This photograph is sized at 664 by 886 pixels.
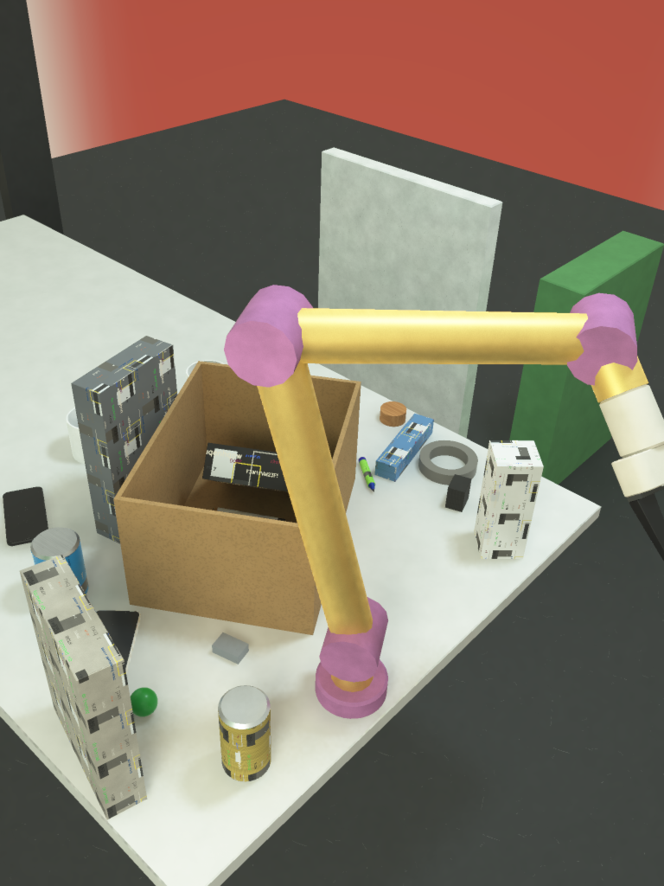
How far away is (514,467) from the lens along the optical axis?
1.382 metres

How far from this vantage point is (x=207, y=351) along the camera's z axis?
203.5 centimetres

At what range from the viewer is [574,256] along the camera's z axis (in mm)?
4747

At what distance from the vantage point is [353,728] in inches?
47.86

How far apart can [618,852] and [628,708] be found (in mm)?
427

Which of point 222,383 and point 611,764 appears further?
point 611,764

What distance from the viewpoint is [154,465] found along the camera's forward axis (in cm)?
139.2

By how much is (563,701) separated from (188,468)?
1.359 meters

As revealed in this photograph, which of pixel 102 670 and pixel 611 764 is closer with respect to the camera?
pixel 102 670

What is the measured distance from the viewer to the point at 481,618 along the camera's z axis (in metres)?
1.390

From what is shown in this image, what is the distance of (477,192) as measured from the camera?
216.37 inches

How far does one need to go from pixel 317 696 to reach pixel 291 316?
597mm

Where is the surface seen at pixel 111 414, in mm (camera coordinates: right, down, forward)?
(-344, -45, 1358)

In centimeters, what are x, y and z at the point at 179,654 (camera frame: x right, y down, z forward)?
(-23.1, 32.0, 131.2)

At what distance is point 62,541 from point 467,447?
795 millimetres

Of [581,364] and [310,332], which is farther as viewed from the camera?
[581,364]

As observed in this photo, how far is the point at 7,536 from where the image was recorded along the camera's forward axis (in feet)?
4.911
